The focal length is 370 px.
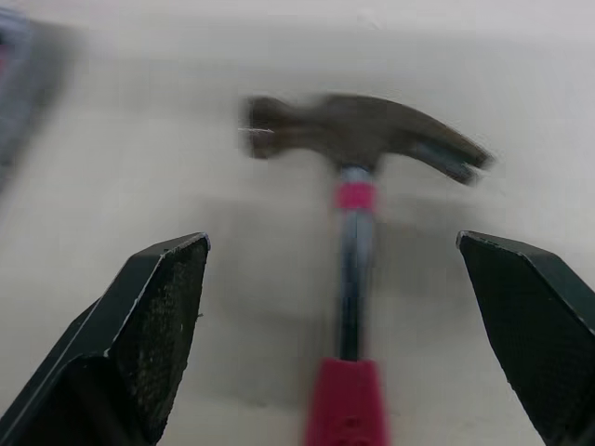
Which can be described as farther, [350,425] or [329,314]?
[329,314]

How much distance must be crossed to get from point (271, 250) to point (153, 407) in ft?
0.187

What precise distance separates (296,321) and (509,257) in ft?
0.187

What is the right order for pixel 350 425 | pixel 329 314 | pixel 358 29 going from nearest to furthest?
pixel 350 425 < pixel 329 314 < pixel 358 29

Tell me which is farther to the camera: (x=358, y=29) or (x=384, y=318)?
(x=358, y=29)

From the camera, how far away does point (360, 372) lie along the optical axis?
0.289ft

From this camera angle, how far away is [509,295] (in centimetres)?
7.7

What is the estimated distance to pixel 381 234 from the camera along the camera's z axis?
0.370ft

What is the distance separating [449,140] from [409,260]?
0.039m

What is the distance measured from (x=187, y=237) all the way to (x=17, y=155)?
76mm

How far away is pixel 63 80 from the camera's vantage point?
134 mm

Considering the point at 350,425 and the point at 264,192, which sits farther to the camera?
the point at 264,192

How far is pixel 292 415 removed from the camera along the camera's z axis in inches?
3.76

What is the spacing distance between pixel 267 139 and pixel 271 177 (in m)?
0.012

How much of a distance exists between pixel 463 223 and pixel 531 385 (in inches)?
2.05

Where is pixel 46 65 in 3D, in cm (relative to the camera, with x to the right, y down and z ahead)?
(-9.3, -5.7, 13.4)

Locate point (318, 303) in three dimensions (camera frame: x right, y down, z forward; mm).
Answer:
(6, 24, 107)

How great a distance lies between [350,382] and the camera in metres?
0.086

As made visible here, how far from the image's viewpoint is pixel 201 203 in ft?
0.401

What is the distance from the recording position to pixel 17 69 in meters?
0.132

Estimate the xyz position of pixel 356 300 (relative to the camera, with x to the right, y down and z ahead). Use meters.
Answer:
(0.016, 0.022, 0.101)

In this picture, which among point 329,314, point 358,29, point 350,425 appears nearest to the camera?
point 350,425

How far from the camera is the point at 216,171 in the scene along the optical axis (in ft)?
0.415
